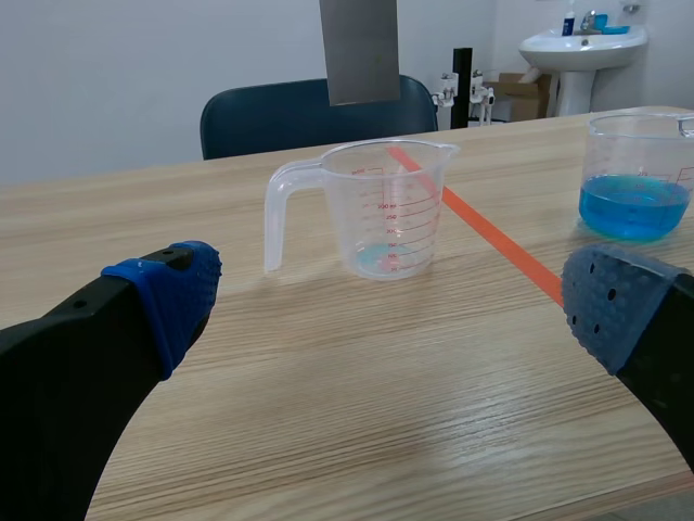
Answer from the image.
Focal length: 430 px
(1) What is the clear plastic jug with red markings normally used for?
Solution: It is normally used for measuring and pouring liquids.
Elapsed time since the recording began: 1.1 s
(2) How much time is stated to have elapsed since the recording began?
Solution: The stated elapsed time is 1.1 s.
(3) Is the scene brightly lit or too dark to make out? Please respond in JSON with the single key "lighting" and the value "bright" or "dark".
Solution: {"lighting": "bright"}
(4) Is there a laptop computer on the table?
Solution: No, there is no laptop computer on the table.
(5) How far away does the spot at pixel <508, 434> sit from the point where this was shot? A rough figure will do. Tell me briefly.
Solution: About 20 centimeters from the camera.
